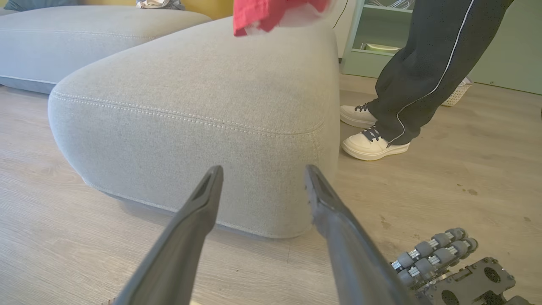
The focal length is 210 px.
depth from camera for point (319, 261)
About 48.7cm
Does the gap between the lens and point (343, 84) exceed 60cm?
Yes
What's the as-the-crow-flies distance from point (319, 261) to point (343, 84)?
About 118.5cm
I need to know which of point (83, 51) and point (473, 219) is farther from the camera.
Point (83, 51)
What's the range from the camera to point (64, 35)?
About 72.4cm
